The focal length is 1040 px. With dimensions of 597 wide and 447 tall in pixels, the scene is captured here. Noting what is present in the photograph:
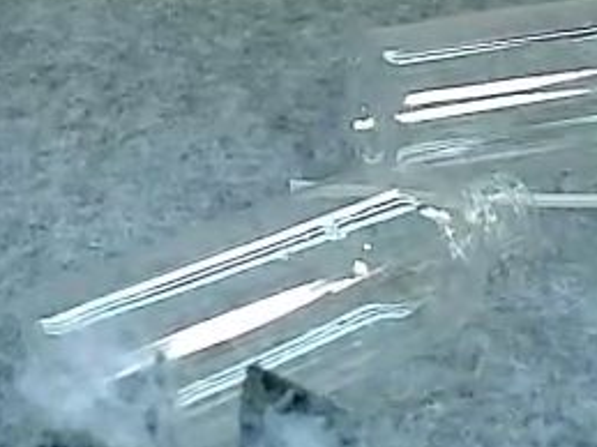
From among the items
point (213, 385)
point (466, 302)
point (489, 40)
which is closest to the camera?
point (213, 385)

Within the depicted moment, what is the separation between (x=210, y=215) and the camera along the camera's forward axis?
26.1 centimetres

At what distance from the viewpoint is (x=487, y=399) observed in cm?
22.9

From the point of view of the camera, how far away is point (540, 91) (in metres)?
0.296

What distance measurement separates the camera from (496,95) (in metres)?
0.294

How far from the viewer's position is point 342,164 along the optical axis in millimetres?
275

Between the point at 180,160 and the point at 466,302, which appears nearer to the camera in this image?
the point at 466,302

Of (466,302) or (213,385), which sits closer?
(213,385)

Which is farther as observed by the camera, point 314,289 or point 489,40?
point 489,40

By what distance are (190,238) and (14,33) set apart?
3.92 inches

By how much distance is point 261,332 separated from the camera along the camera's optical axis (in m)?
0.234

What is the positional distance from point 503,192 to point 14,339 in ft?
0.416

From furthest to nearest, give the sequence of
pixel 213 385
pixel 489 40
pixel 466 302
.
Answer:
pixel 489 40 > pixel 466 302 > pixel 213 385

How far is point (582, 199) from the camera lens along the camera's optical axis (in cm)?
26.9

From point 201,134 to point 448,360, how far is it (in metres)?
0.093

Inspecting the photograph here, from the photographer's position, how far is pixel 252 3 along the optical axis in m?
0.320

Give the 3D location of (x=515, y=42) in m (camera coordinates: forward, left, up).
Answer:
(0.310, -0.062, 0.052)

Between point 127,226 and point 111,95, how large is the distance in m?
0.050

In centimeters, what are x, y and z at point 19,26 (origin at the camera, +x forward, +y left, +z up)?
(30.9, 8.4, 6.0)

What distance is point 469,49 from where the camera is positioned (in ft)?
1.008

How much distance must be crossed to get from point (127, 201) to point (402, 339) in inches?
3.09

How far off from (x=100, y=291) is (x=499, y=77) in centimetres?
13.0

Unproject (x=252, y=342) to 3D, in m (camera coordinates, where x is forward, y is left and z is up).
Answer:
(0.232, 0.010, -0.027)
